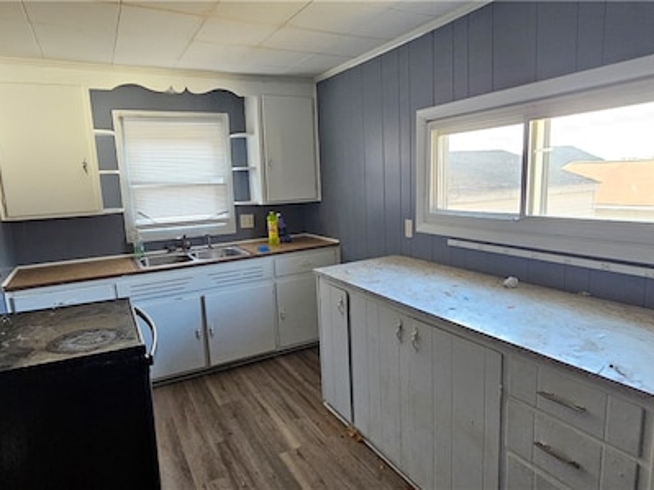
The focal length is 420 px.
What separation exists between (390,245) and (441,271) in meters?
0.61

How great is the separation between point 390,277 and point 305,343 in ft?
4.67

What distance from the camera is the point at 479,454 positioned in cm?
153

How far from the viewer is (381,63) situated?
2.73 m

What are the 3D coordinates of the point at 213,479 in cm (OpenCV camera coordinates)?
(-54, 111, 196)

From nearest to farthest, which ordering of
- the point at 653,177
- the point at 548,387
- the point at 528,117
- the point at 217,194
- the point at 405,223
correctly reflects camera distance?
the point at 548,387, the point at 653,177, the point at 528,117, the point at 405,223, the point at 217,194

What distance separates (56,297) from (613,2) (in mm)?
3011

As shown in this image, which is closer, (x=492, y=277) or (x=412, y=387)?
(x=412, y=387)

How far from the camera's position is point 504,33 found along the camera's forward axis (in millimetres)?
1975

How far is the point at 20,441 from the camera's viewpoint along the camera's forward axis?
111 cm

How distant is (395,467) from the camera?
1.98 metres

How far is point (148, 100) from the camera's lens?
10.0 ft

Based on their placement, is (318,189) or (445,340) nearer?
(445,340)

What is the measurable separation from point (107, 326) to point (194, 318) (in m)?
1.47

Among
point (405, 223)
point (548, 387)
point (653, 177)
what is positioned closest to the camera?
point (548, 387)

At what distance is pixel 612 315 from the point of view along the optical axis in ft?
5.05

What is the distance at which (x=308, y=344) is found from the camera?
11.2 feet

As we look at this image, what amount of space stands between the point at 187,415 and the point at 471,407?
1.71 meters

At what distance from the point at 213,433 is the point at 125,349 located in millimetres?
1325

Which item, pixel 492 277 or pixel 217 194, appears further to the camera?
pixel 217 194

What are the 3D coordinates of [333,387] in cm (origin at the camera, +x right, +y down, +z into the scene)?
(3, 82, 242)

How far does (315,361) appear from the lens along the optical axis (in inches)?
126

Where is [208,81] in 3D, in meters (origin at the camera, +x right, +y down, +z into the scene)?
(-0.88, -1.21, 3.05)
